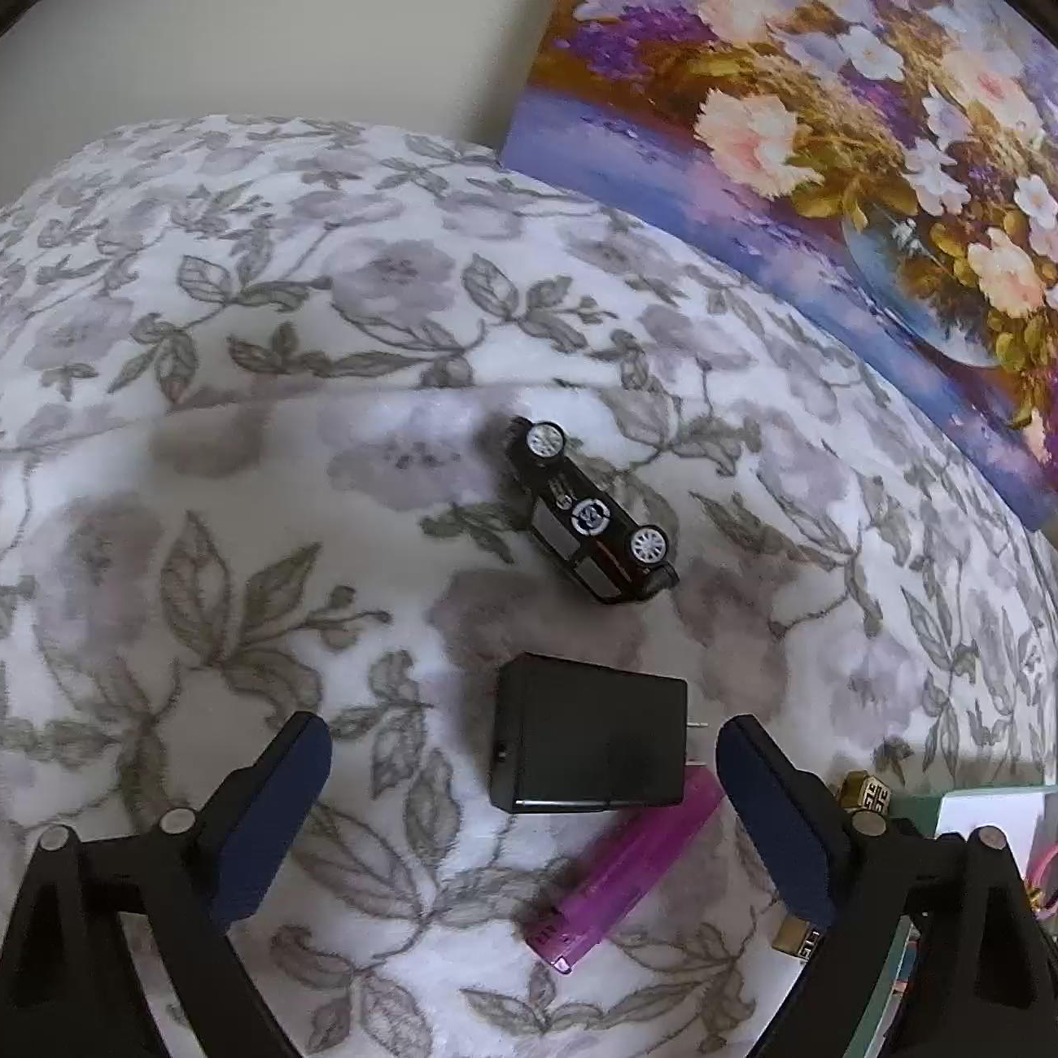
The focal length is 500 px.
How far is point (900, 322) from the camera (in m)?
0.246
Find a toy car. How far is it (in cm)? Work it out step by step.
Pixel: (618, 556)
Endpoints: (508, 443), (657, 592)
Apparent size = √((657 - 508)² + (592 - 443)²) = 211 px
Real size ≈ 6.3 cm
Depth = focal length × real size / apparent size = 500 × 6.3 / 211 = 14.9 cm
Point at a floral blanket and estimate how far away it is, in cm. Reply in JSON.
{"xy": [184, 472], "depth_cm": 14.5}
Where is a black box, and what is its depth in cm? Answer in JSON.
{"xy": [582, 736], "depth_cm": 12.2}
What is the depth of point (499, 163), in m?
0.262
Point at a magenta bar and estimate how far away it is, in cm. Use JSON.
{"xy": [627, 861], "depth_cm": 13.0}
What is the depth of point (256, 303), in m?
0.179
